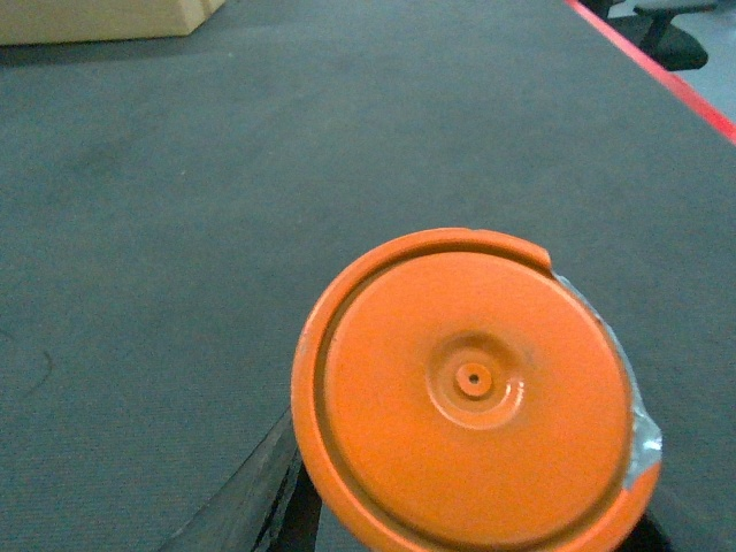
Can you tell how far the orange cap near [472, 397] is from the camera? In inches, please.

2.5 in or so.

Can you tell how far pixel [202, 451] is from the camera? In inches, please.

11.2 in or so.

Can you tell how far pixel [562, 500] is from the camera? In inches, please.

2.4 in or so.

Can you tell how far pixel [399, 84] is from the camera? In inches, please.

27.3 in or so.

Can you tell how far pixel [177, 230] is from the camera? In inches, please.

17.8 in or so.

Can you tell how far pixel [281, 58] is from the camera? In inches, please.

31.9 in or so.

